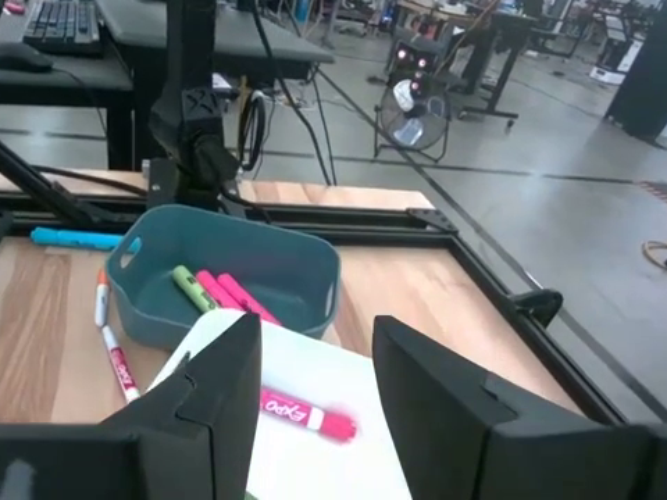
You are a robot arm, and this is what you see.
1. Identify the one nearer the gripper fingertips: the pink marker at pixel (302, 414) or the teal bin at pixel (225, 264).
a: the teal bin
b: the pink marker
b
2. Q: lateral offset of the white bin at pixel (364, 445) from the end effector's fingertips.
a: right by 6.1 centimeters
b: left by 6.1 centimeters
a
3. Tell me whether the jaws would still fall short of the white bin at pixel (364, 445) once pushed 9 centimeters along their axis.
a: No
b: Yes
b
